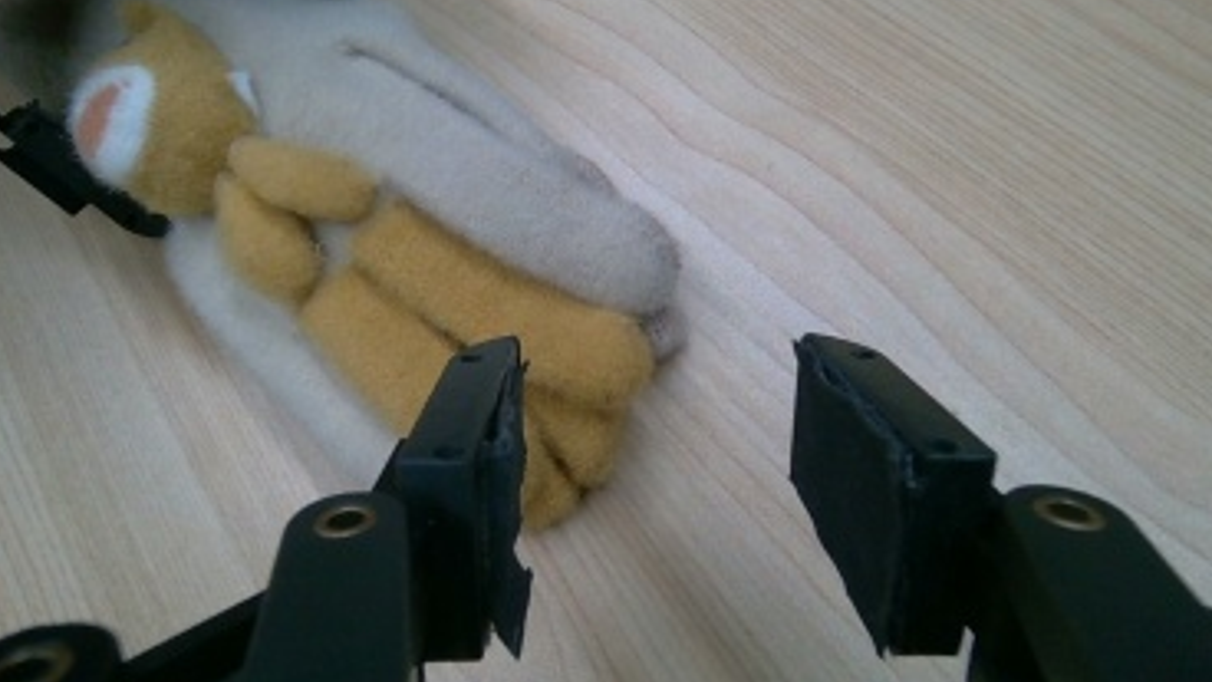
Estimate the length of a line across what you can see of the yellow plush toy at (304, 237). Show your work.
Actual size: about 13.3 cm
Edge pixels: (75, 86), (617, 444)
Size in the image = sqrt((617 - 75)^2 + (444 - 86)^2) = 650 px
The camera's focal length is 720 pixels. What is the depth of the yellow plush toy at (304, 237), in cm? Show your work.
Depth = focal length * actual size / size in the image = 720 * 13.3 / 650 = 14.7 cm
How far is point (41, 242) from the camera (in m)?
0.198
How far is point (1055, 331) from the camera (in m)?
0.160
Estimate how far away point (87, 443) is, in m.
0.171
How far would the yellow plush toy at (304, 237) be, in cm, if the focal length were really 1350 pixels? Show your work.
Depth = focal length * actual size / size in the image = 1350 * 13.3 / 650 = 27.6 cm
